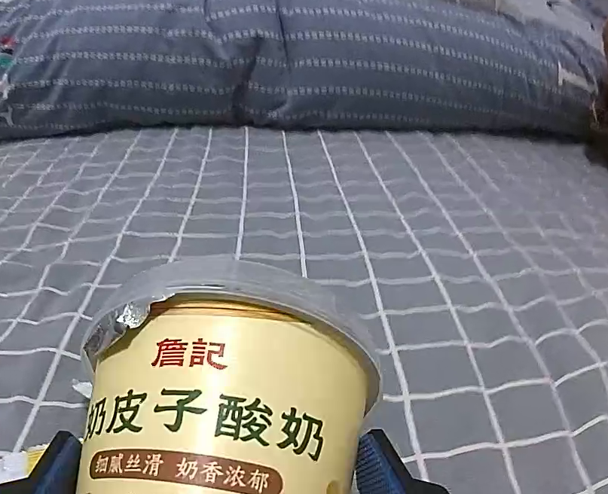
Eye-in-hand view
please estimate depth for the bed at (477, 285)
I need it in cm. Approximately 33.5 cm.
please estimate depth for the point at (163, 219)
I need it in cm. Approximately 40.2 cm.
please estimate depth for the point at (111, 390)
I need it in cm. Approximately 9.3 cm.
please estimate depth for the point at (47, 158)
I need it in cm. Approximately 54.9 cm.
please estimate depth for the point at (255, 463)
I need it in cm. Approximately 8.2 cm.
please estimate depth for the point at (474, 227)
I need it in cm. Approximately 42.4 cm.
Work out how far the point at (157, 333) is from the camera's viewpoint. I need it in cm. It's 9.6 cm away.
